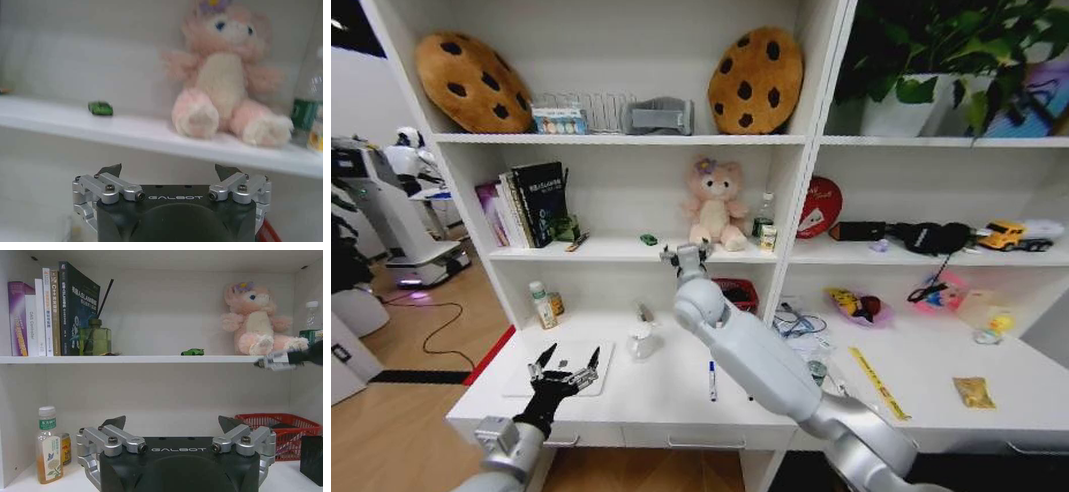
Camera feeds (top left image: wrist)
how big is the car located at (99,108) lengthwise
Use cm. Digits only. 4.9
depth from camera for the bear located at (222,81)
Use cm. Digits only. 36.9
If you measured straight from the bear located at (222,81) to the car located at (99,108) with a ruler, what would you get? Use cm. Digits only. 23.7
